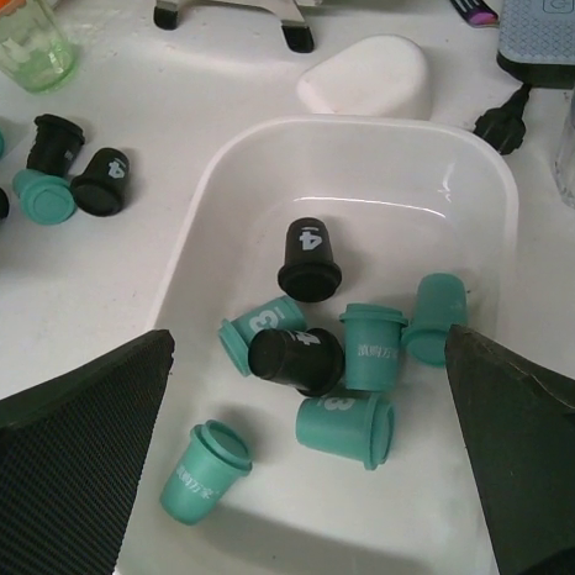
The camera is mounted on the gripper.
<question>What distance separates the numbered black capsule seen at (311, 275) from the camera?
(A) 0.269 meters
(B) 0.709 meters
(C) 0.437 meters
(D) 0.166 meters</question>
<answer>(A)</answer>
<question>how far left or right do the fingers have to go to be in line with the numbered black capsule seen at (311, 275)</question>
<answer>Right by 0.007 meters.</answer>
